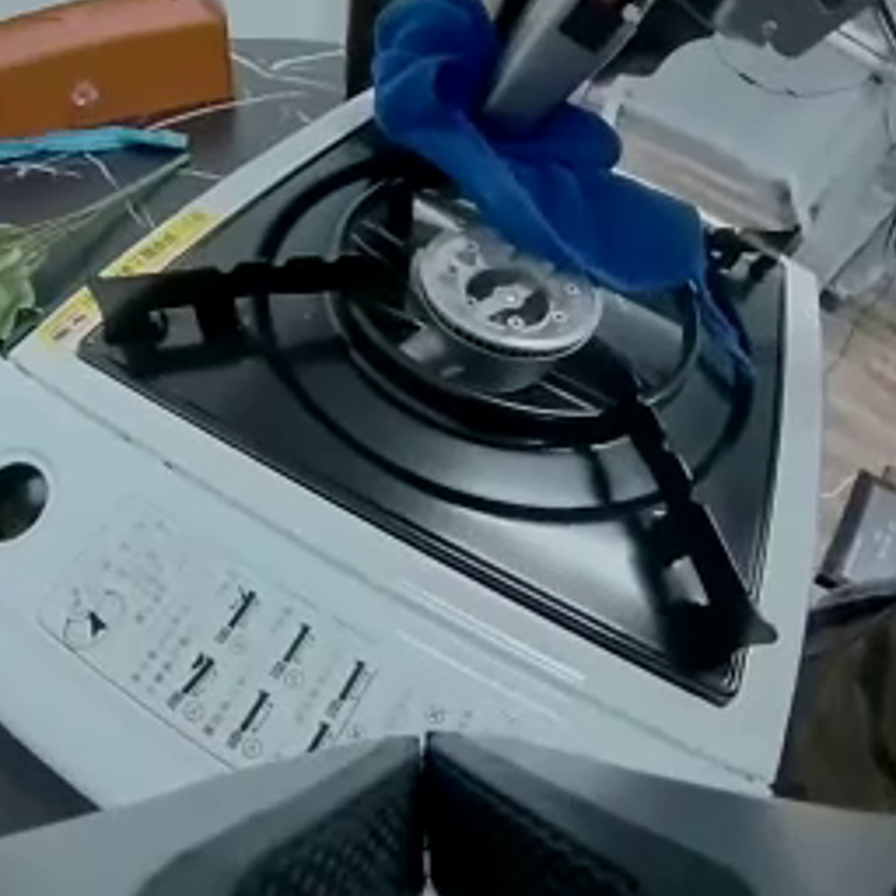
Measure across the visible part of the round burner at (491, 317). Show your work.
Physical size ≈ 6.2 cm
Endpoints: (409, 273), (566, 358)
Size in the image = √((566 − 409)² + (358 − 273)²) = 179 px
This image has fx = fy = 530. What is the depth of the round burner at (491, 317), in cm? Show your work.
Depth = focal length × physical size / size in the image = 530 × 6.2 / 179 = 18.4 cm
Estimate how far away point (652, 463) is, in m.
0.137
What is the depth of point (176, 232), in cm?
17.8
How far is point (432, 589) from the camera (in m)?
0.125
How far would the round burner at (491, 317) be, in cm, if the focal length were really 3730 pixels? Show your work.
Depth = focal length × physical size / size in the image = 3730 × 6.2 / 179 = 129.2 cm
